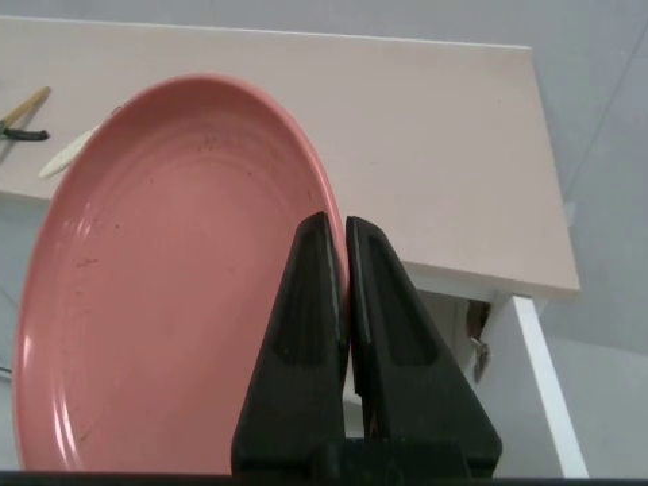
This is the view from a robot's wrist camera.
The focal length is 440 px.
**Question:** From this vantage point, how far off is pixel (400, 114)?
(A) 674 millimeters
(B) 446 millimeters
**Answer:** (A) 674 millimeters

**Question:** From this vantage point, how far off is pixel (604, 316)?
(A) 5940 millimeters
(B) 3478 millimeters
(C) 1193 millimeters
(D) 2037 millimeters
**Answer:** (C) 1193 millimeters

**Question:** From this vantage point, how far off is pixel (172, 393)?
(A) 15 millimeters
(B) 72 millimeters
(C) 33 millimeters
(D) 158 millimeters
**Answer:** (D) 158 millimeters

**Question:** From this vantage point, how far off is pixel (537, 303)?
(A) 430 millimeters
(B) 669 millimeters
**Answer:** (A) 430 millimeters

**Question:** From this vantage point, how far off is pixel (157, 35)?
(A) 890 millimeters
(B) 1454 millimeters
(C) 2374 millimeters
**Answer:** (A) 890 millimeters

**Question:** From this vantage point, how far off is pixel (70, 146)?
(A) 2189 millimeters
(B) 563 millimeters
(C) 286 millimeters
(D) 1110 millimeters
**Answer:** (B) 563 millimeters

